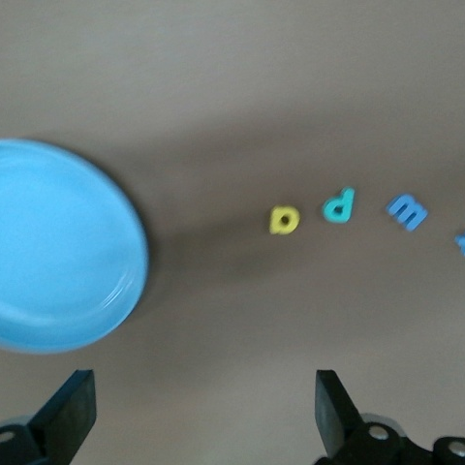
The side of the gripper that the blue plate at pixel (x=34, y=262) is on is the left.
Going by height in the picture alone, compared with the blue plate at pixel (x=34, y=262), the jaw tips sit lower.
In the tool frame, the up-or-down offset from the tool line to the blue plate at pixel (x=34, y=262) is 2.4 centimetres up.
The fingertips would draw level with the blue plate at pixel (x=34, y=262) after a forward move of 17.6 centimetres.
